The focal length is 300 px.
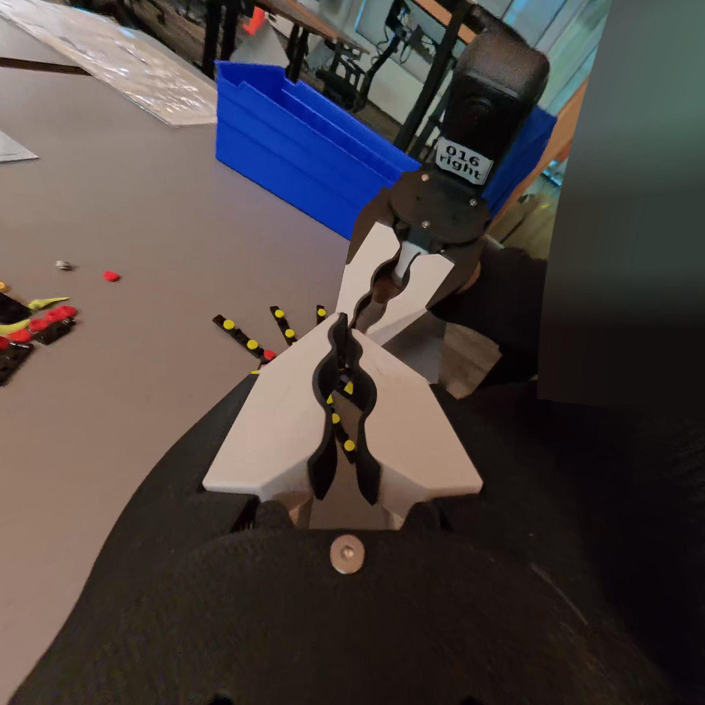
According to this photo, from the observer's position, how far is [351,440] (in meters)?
0.242

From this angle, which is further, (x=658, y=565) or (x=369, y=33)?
(x=369, y=33)

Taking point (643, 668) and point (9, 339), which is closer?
point (643, 668)

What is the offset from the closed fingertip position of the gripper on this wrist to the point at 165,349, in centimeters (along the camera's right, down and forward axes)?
(-13.5, 1.2, 6.1)

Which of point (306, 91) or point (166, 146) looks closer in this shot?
point (166, 146)

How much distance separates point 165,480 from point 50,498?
135 millimetres

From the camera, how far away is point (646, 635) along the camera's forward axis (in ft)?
0.426

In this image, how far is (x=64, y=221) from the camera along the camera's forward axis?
0.237 m

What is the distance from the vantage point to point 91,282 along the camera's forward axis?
21.8 cm

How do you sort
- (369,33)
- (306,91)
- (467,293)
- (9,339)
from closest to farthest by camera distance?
(9,339) → (467,293) → (306,91) → (369,33)

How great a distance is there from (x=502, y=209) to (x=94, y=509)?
2.909 meters

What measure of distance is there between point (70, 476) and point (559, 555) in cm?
20.6

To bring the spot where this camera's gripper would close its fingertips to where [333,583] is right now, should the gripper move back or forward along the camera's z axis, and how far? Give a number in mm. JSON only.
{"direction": "back", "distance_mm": 106}

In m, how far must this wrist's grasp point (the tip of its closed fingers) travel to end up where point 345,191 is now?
0.319

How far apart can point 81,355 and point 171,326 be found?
56 mm

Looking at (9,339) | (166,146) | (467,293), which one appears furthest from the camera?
(166,146)

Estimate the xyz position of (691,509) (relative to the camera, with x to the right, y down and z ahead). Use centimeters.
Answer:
(15.6, 7.2, 13.6)

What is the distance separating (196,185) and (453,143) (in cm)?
30.4

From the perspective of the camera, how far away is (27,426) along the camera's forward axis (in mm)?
154

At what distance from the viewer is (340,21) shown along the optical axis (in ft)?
15.943

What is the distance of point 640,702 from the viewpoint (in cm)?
3.8

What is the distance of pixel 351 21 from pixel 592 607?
730.4cm

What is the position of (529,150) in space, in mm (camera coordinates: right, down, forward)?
(1014, -1157, 1694)

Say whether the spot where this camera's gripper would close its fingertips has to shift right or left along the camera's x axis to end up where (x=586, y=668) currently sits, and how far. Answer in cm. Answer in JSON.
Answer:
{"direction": "right", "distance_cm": 3.1}

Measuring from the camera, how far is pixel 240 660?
0.040 metres

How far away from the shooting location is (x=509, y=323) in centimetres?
33.5

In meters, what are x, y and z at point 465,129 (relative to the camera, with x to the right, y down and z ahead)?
(0.066, -0.131, 0.174)
